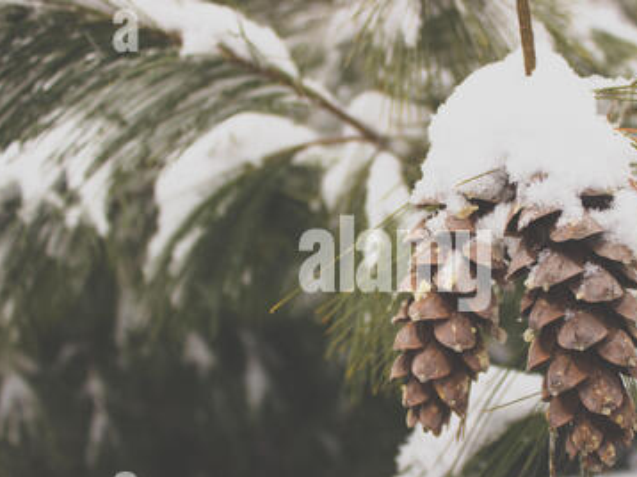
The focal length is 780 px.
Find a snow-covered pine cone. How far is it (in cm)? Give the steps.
Position in the image: (579, 326)
Edges: (561, 209), (604, 465)
Span in the image = sqrt((604 - 561)**2 + (465 - 209)**2) = 260 px
Real span ~ 11.4 cm
Distance = focal length * real span / span in the image = 780 * 11.4 / 260 = 34.2 cm
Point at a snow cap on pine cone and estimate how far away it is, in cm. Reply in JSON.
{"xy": [531, 145], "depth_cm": 35.0}
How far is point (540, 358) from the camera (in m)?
0.345
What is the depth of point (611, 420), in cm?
34.5
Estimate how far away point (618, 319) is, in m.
0.345
